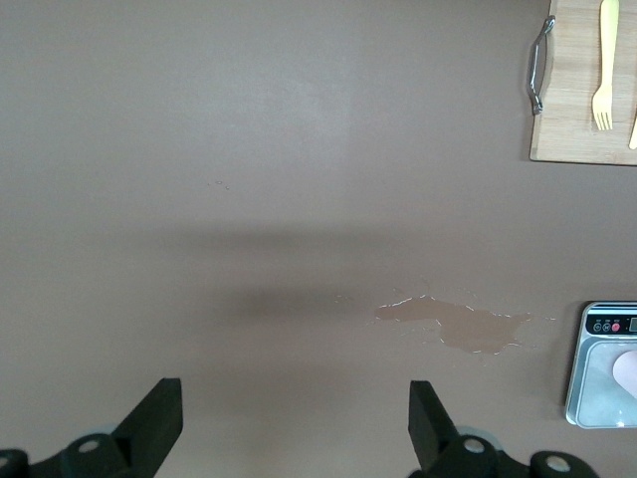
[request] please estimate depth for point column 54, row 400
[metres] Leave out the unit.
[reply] 0.540
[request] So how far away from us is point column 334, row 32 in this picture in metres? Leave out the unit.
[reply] 0.472
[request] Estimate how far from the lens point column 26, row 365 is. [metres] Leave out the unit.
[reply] 0.526
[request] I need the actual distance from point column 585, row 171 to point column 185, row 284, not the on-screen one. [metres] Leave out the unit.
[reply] 0.577
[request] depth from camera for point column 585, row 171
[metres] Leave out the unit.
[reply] 0.537
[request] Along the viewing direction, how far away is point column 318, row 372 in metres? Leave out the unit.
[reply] 0.566
